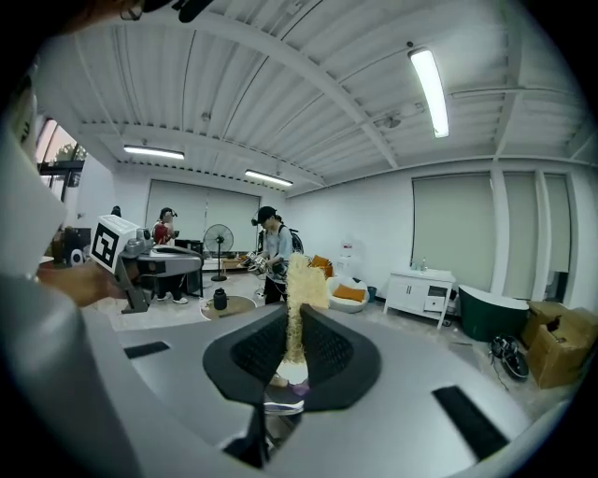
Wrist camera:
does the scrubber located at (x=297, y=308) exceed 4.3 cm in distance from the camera yes
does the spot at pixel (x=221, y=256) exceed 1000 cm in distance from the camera no
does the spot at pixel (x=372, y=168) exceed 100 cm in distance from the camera yes
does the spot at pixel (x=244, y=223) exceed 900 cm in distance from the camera no
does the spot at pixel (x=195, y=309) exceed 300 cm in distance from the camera no
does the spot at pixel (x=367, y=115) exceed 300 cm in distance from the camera no
